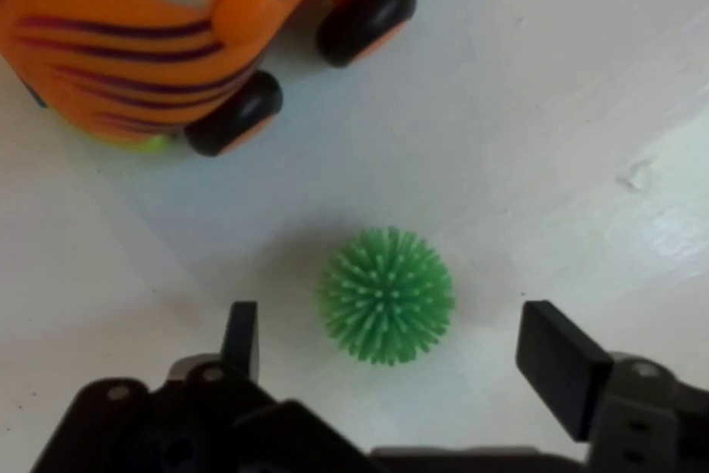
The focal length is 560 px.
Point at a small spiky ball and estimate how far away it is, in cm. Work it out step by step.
Location: (387, 284)
Edge pixels: (339, 250), (433, 344)
Span in the image = sqrt((433 - 339)^2 + (344 - 250)^2) = 133 px
Actual span: about 3.8 cm
Depth = focal length * actual span / span in the image = 560 * 3.8 / 133 = 16.0 cm
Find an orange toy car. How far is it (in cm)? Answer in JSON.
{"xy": [129, 46], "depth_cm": 11.3}
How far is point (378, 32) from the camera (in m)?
0.141
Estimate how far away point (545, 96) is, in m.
0.169
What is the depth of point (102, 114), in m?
0.126
